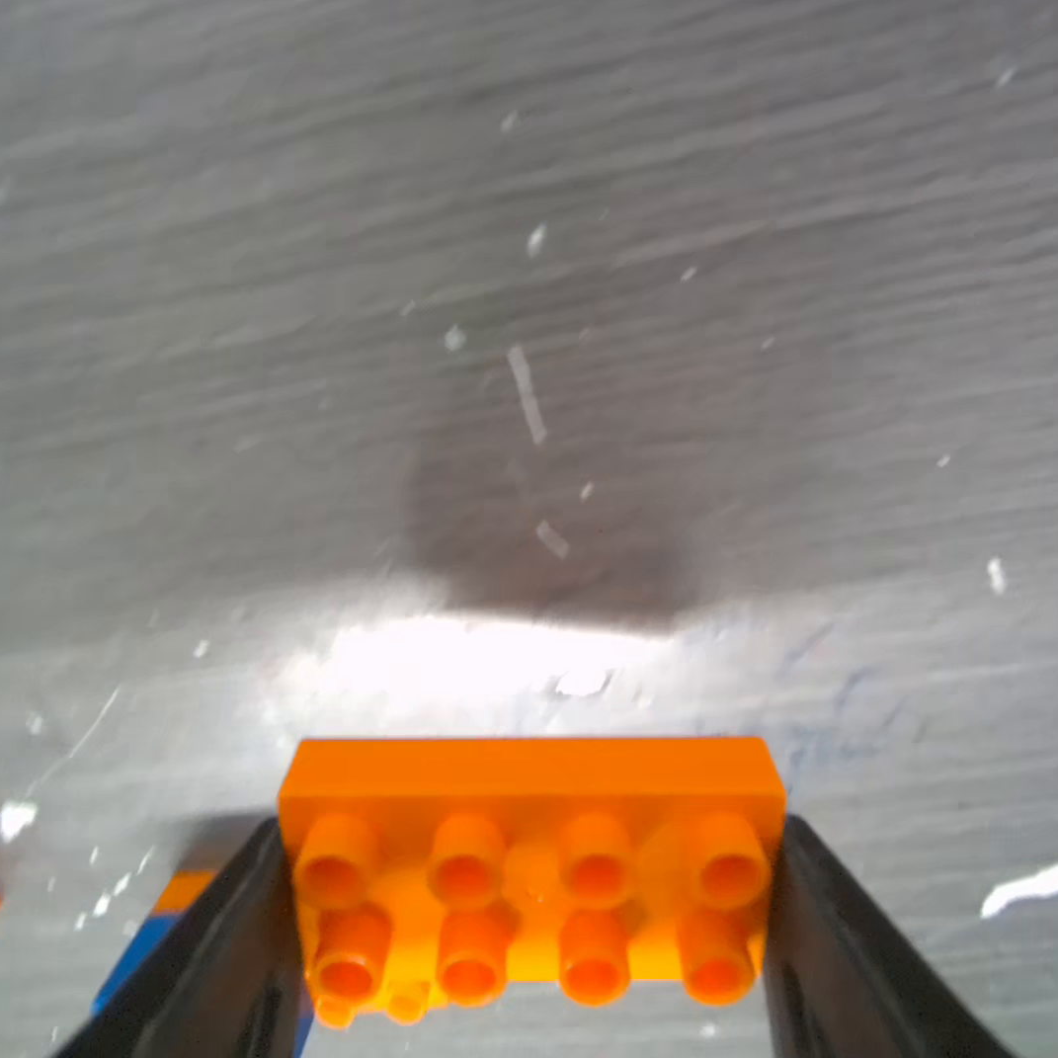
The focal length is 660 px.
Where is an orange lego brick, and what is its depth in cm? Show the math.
Position in the image: (562, 862)
Edges: (293, 884), (770, 879)
Size in the image = √((770 − 293)² + (884 − 879)²) = 477 px
Physical size ≈ 5.7 cm
Distance from the camera = focal length × physical size ÷ size in the image = 660 × 5.7 ÷ 477 = 7.9 cm
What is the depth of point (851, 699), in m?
0.129
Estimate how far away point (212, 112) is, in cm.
10.8
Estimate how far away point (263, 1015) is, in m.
0.080
